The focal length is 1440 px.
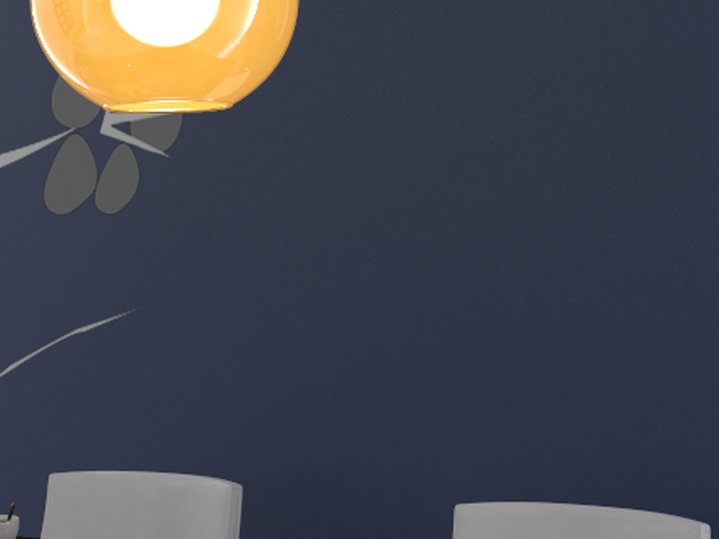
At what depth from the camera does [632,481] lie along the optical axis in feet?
10.5

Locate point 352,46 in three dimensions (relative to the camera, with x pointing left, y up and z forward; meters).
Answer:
(0.02, 0.55, 3.50)

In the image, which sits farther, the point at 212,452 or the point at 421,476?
the point at 212,452

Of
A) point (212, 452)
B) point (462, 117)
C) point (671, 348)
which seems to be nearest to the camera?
point (671, 348)

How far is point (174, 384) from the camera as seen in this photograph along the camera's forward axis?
12.5 feet

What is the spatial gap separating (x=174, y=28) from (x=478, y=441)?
6.05ft

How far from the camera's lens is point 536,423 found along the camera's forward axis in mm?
3304

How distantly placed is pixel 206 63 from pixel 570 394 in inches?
67.1

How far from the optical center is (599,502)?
324 cm

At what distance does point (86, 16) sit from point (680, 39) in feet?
5.62

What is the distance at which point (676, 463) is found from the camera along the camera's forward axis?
124 inches

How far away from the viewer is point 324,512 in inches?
141

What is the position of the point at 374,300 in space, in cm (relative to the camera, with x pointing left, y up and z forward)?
(-4, -7, 350)

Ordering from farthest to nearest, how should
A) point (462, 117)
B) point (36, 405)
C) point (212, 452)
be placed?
point (36, 405) → point (212, 452) → point (462, 117)

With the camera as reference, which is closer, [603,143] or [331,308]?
[603,143]

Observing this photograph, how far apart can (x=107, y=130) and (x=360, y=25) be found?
0.82m

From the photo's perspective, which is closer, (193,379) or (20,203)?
(193,379)

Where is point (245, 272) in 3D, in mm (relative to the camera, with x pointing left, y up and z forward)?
(293, -8, 3677)

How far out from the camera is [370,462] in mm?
3518

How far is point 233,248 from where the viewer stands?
12.1 ft

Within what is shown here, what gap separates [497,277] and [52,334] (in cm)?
136

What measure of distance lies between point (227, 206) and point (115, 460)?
781 millimetres

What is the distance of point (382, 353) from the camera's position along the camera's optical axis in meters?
3.49
